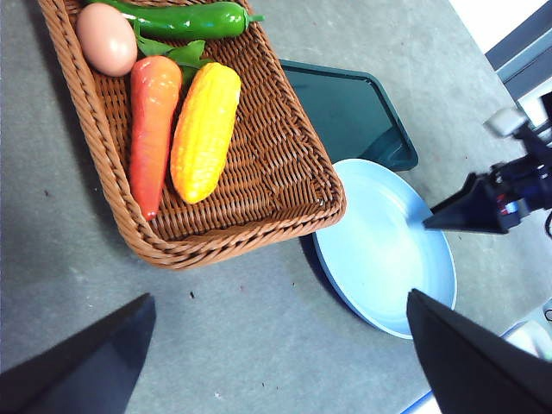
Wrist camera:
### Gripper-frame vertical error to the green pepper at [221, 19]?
Up 108 mm.

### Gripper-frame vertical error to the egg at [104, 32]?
Up 92 mm.

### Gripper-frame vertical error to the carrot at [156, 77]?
Up 59 mm.

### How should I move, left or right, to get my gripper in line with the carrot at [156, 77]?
Left.

